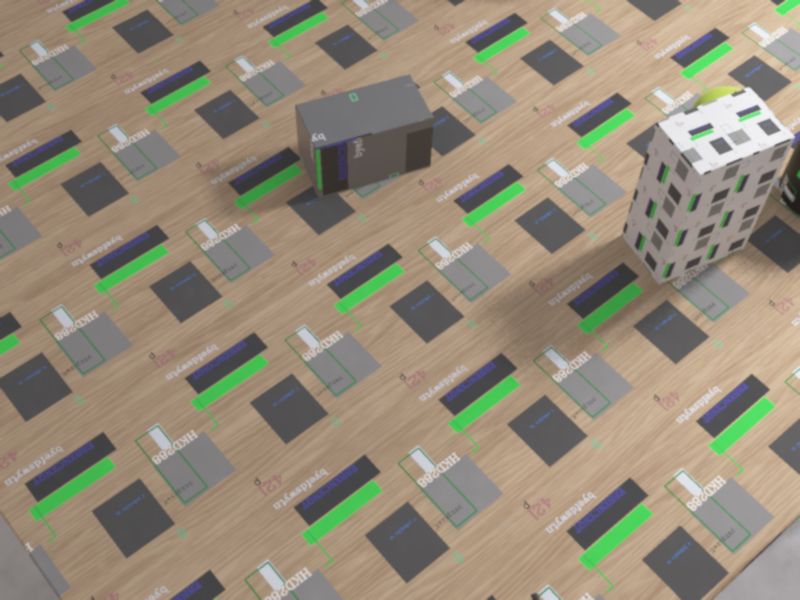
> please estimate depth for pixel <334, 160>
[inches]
42.4 inches
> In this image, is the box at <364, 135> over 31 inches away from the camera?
yes
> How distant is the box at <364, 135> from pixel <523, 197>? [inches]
6.9 inches
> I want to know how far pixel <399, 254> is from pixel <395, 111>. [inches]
5.4 inches
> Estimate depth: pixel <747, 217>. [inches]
41.0 inches
